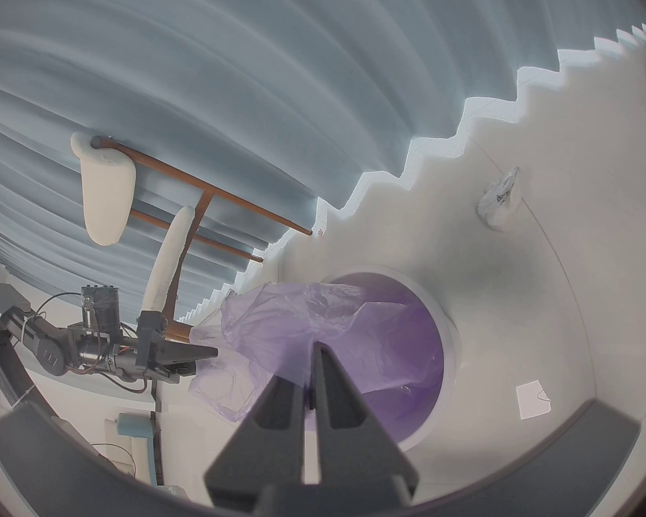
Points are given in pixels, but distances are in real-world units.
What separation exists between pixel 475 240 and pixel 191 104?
655 mm

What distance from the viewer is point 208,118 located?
13.19 inches

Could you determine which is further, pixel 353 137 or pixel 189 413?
pixel 189 413

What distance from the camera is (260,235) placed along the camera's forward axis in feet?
2.685

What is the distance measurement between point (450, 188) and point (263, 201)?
1.710 feet

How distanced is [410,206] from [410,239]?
0.092 meters

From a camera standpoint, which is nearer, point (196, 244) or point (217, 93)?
point (217, 93)

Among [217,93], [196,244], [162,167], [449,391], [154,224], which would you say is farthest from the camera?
[196,244]

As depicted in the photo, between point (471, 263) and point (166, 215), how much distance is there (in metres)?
0.938

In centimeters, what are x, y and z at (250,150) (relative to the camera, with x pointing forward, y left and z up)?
(42.2, 17.1, 25.3)

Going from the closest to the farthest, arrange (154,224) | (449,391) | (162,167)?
(449,391), (162,167), (154,224)

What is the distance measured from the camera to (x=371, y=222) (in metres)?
0.570

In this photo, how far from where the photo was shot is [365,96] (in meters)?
0.364

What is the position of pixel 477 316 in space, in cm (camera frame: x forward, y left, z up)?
(32.2, -29.0, -11.1)

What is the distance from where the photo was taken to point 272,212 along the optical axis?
2.054 feet

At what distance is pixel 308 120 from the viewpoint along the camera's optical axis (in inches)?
17.54

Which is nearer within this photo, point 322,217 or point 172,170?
point 172,170

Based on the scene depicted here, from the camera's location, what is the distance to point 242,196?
1.817 ft

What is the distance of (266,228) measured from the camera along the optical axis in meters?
0.788

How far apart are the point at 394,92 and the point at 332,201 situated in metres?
0.353

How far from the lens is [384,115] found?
415mm

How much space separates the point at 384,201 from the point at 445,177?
0.588 ft

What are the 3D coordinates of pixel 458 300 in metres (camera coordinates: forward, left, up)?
(0.357, -0.268, -0.084)
